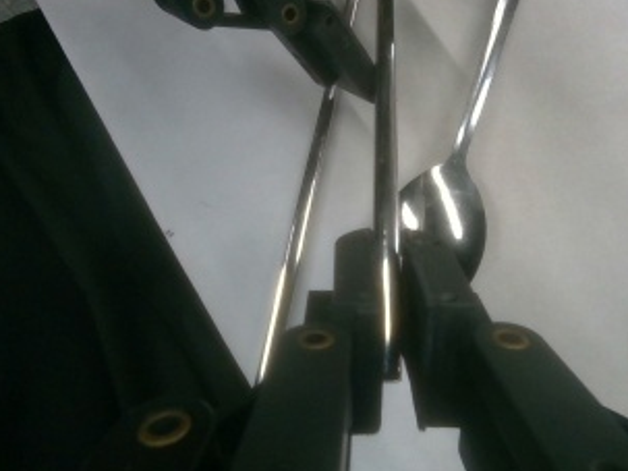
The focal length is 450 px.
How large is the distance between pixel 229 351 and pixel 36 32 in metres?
0.21

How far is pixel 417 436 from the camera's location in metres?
0.15

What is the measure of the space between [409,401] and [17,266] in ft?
0.58

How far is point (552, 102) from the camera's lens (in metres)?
0.16

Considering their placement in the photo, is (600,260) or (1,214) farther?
(1,214)

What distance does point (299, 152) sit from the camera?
17.0 cm

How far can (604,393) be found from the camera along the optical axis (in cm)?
14.8

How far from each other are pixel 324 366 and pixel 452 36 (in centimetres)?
15.4

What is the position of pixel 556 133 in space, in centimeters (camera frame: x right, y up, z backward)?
(9.1, 3.8, -16.2)

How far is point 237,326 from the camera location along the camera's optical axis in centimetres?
16.4

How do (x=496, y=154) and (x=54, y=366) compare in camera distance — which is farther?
(x=54, y=366)

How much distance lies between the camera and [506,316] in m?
0.15

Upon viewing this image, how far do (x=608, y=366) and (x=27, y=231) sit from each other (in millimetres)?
247

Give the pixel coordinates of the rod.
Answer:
(386,142)

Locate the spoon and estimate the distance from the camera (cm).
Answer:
[452, 208], 14.9 cm

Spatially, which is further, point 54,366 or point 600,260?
point 54,366

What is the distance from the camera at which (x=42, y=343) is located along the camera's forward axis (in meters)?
0.20

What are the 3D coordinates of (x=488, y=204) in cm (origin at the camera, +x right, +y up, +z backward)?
(6.4, 1.1, -16.1)

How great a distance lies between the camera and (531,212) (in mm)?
159
